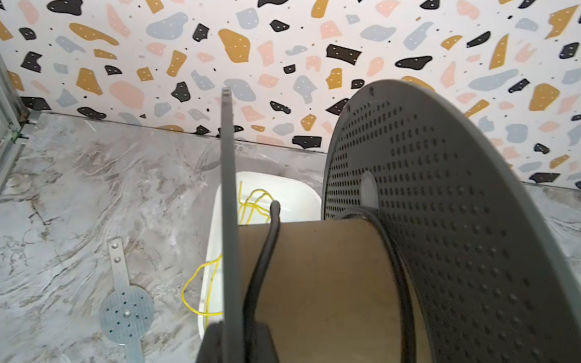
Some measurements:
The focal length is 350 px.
Is the point at <18, 39> nearer to the point the photo was taken from than the point at <563, 49>? (yes/no)
=> yes
For this image, determine the depth of the point at <319, 14>. Round it.
=> 46cm
Which one is deeper in the image, the point at <457, 220> or the point at <391, 12>?
=> the point at <391, 12>
